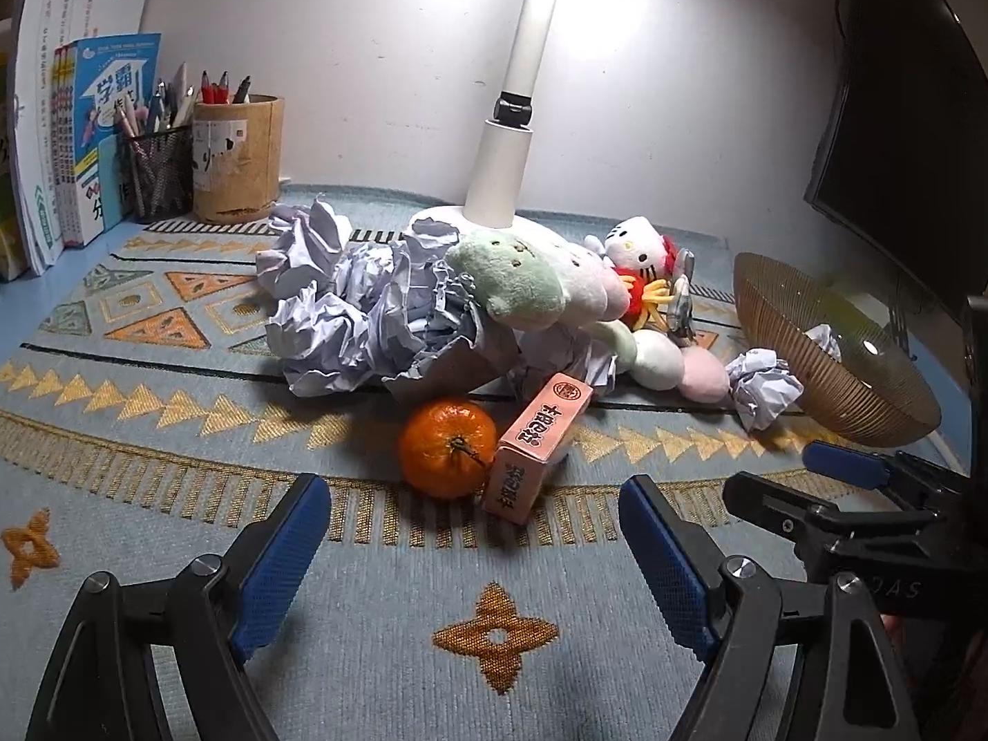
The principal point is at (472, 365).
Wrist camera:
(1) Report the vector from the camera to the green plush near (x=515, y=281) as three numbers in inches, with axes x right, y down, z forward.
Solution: [0.7, -1.2, 6.3]
